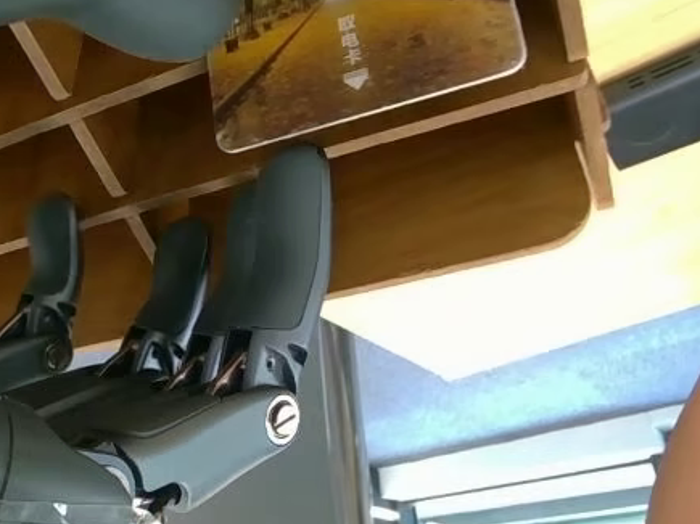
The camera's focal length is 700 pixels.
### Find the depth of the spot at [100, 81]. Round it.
13 cm.

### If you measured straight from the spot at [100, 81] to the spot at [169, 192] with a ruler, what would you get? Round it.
3 cm.

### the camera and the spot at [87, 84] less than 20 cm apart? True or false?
True.

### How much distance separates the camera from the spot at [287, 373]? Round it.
13 cm.

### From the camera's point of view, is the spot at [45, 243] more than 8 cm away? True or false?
True.

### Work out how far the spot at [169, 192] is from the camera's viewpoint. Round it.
14 cm.

